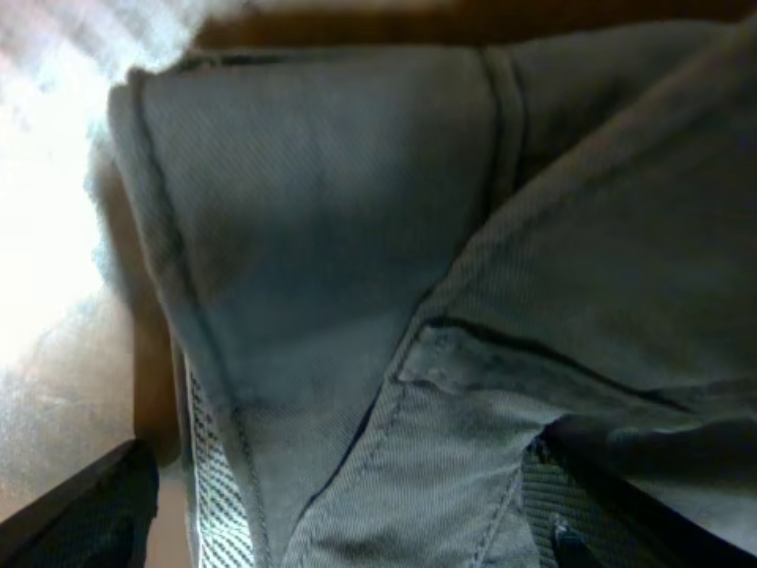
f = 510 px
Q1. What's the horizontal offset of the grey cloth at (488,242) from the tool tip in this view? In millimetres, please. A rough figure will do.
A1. I'd say 22 mm to the right.

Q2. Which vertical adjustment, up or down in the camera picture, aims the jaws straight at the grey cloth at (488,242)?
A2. Shift up, then it points at the grey cloth at (488,242).

